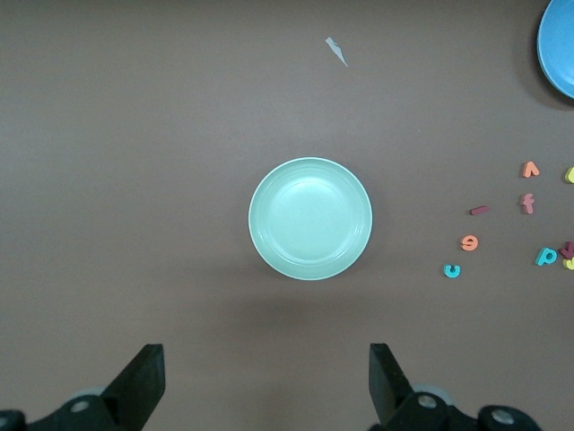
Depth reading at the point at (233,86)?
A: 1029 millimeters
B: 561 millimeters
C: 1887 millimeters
B
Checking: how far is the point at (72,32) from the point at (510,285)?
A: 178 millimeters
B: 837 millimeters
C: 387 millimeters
B
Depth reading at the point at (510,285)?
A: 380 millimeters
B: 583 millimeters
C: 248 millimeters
B
